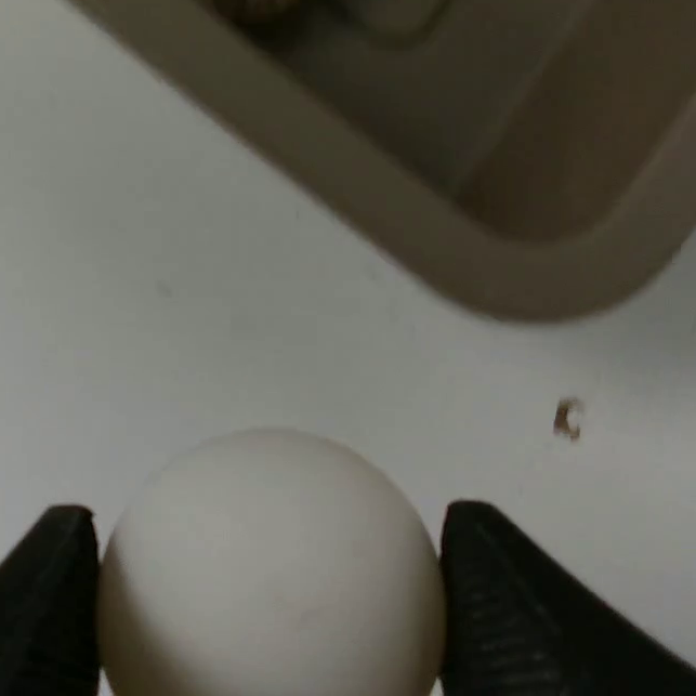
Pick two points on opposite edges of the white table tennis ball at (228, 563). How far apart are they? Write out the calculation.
Physical size ≈ 3.8 cm
Opposite edges: (103, 563), (437, 563)
Size in pixels = 437 − 103 = 334 px
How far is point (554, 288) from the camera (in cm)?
18.7
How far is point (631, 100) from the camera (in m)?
0.214
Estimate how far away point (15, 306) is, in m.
0.273
